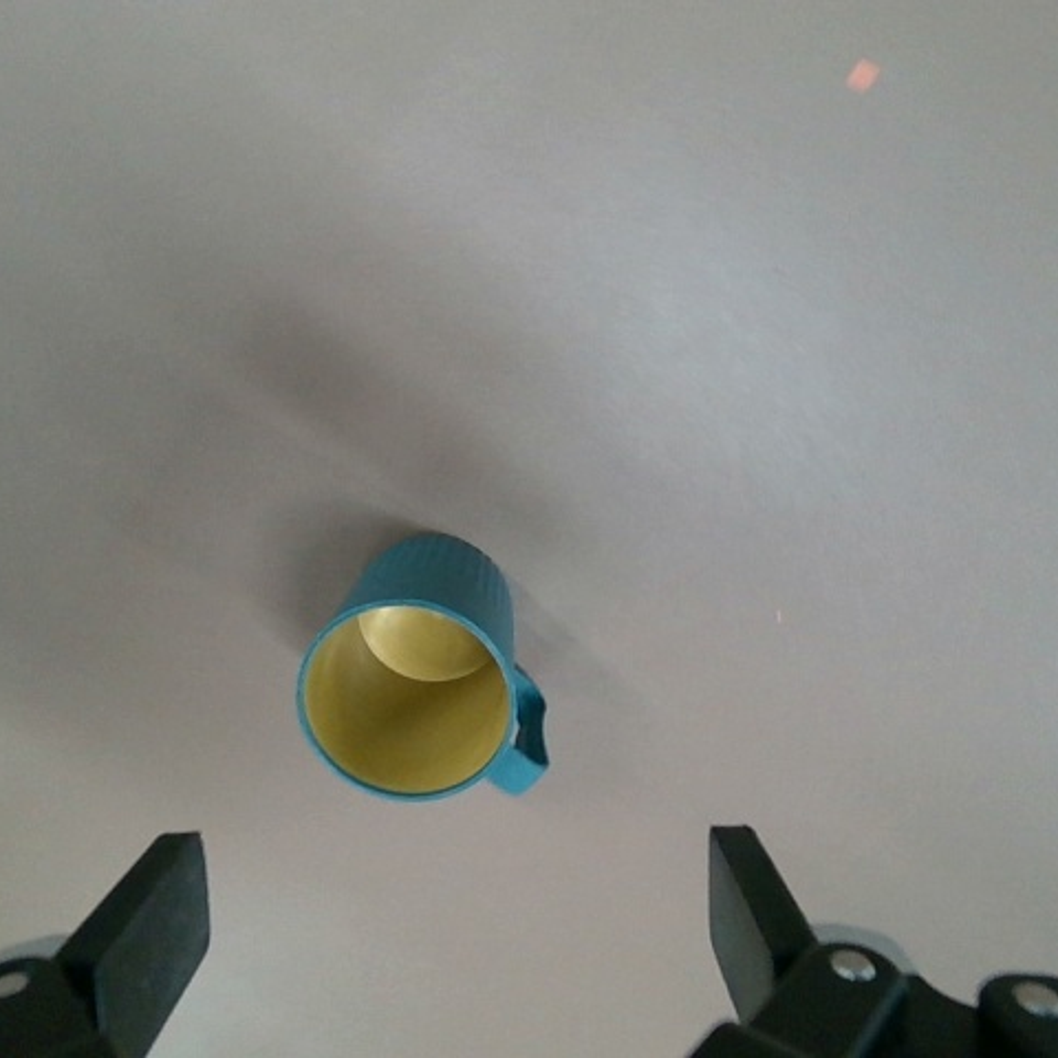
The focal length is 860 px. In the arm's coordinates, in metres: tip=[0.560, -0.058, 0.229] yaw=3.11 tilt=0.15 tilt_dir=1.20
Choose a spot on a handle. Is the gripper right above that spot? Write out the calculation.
Handle: pixel (521, 765)
Where the gripper would land: (509, 534)
Offset right in the picture ~ 0.006 m
Offset up in the picture ~ -0.073 m
Picture right, in the arm's axes = (cos(yaw), sin(yaw)) = (cos(3.11), sin(3.11)) = (-1.000, 0.032)
Picture up, in the arm's axes = (-sin(yaw), cos(yaw)) = (-0.032, -1.000)
Move = offset right * picture right + offset up * picture up = 0.006 * (-1.000, 0.032) + (-0.073) * (-0.032, -1.000) = (-0.004, 0.073) m
Goal = tip + move = (0.560, -0.058) + (-0.004, 0.073) = (0.556, 0.015) m
Length of the move = sqrt((-0.004)**2 + 0.073**2) = 0.073 m
Lined up (within 0.02 m)? 0.073 >= 0.02, so no
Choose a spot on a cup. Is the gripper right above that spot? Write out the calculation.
Cup: pixel (417, 706)
Where the gripper would land: (509, 534)
Offset right in the picture ~ -0.041 m
Offset up in the picture ~ -0.070 m
Picture right, in the arm's axes = (cos(yaw), sin(yaw)) = (cos(3.11), sin(3.11)) = (-1.000, 0.032)
Picture up, in the arm's axes = (-sin(yaw), cos(yaw)) = (-0.032, -1.000)
Move = offset right * picture right + offset up * picture up = -0.041 * (-1.000, 0.032) + (-0.070) * (-0.032, -1.000) = (0.043, 0.069) m
Goal = tip + move = (0.560, -0.058) + (0.043, 0.069) = (0.603, 0.011) m
Length of the move = sqrt(0.043**2 + 0.069**2) = 0.081 m
Lined up (within 0.02 m)? 0.081 >= 0.02, so no
